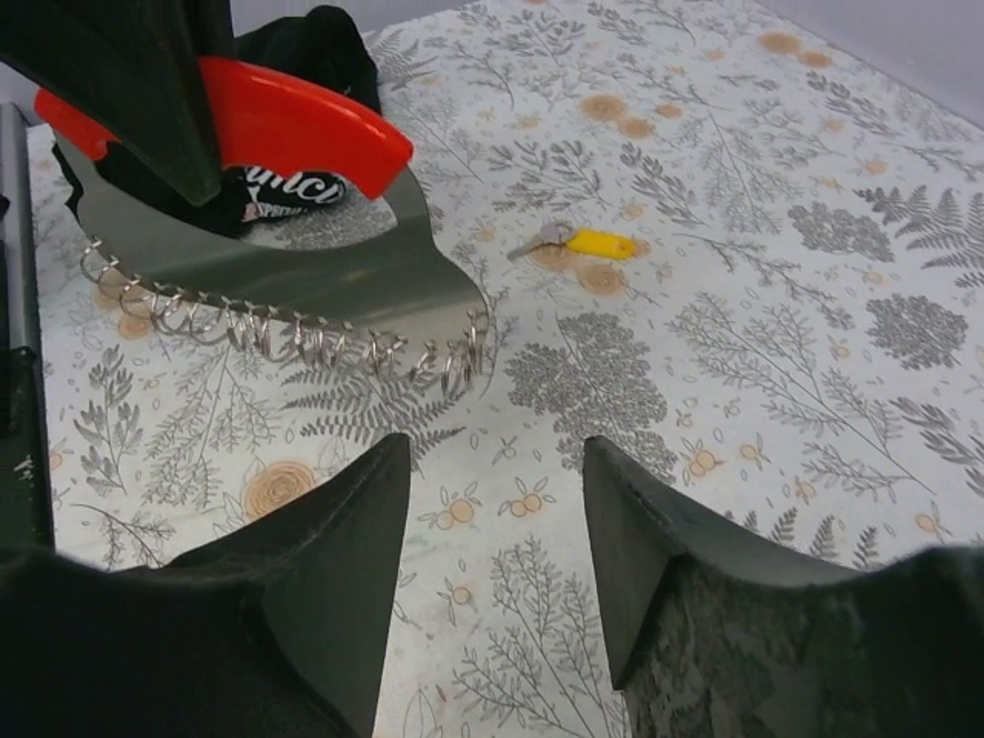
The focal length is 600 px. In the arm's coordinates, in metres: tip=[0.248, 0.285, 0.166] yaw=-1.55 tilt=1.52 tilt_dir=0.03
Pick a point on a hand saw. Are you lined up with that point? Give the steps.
Hand saw: at (380, 306)
Where the gripper would land if it went straight down: (515, 624)
Error right in the image: about -0.035 m
Error up in the image: about 0.050 m
Image right, in the arm's axes = (cos(yaw), sin(yaw)) = (cos(-1.55), sin(-1.55)) = (0.021, -1.000)
Image up, in the arm's axes = (-sin(yaw), cos(yaw)) = (1.000, 0.021)
Move = error right * image right + error up * image up = -0.035 * (0.021, -1.000) + 0.050 * (1.000, 0.021) = (0.049, 0.036) m
Goal = tip + move = (0.248, 0.285) + (0.049, 0.036) = (0.297, 0.321) m
Length of the move = sqrt(0.049^2 + 0.036^2) = 0.061 m
Lined up (within 0.02 m)? 0.061 >= 0.02, so no
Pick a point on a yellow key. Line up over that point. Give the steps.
Yellow key: at (589, 242)
Where the gripper would land if it went straight down: (515, 624)
Error right in the image: about 0.053 m
Error up in the image: about 0.248 m
Image right, in the arm's axes = (cos(yaw), sin(yaw)) = (cos(-1.55), sin(-1.55)) = (0.021, -1.000)
Image up, in the arm's axes = (-sin(yaw), cos(yaw)) = (1.000, 0.021)
Move = error right * image right + error up * image up = 0.053 * (0.021, -1.000) + 0.248 * (1.000, 0.021) = (0.249, -0.048) m
Goal = tip + move = (0.248, 0.285) + (0.249, -0.048) = (0.497, 0.237) m
Length of the move = sqrt(0.249^2 + (-0.048)^2) = 0.254 m
Lined up already (within 0.02 m)? 0.254 >= 0.02, so no
